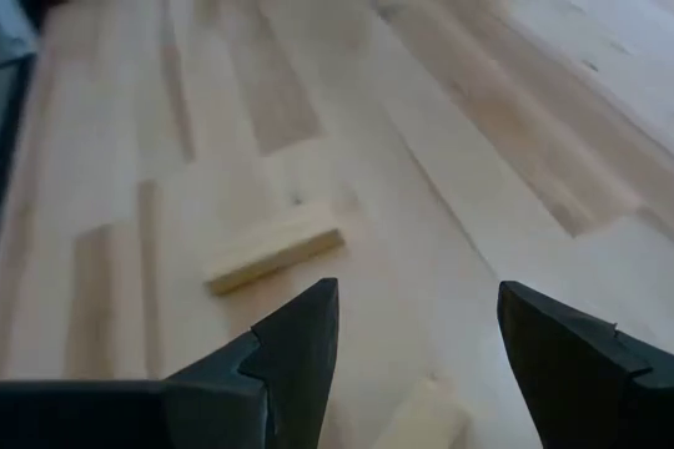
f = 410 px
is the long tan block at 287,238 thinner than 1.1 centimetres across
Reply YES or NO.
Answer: NO
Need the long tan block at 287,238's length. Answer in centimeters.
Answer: 7.3 centimetres
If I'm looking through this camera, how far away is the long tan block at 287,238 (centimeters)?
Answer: 21.2 centimetres
